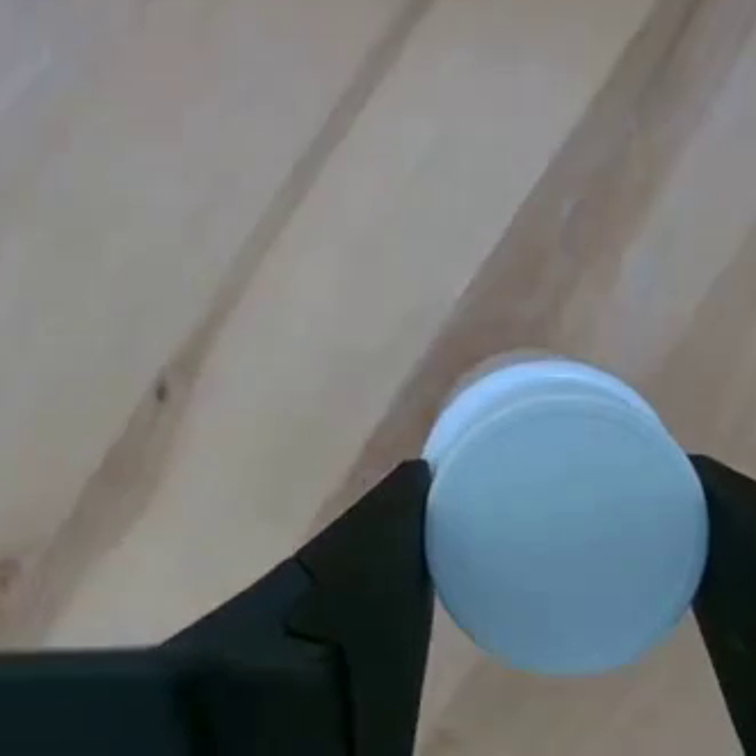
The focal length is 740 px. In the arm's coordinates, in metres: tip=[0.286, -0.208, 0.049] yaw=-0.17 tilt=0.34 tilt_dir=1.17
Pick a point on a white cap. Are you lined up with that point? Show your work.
White cap: pixel (563, 515)
Where the gripper would land: (549, 481)
Error right in the picture ~ -0.002 m
Error up in the picture ~ 0.000 m
Picture right, in the arm's axes = (cos(yaw), sin(yaw)) = (cos(-0.17), sin(-0.17)) = (0.986, -0.169)
Picture up, in the arm's axes = (-sin(yaw), cos(yaw)) = (0.169, 0.986)
Move = error right * picture right + error up * picture up = -0.002 * (0.986, -0.169) + 0.000 * (0.169, 0.986) = (-0.002, 0.000) m
New position = tip + move = (0.286, -0.208) + (-0.002, 0.000) = (0.284, -0.208) m
Distance to move = sqrt((-0.002)**2 + 0.000**2) = 0.002 m
Lined up (within 0.02 m)? 0.002 < 0.02, so yes
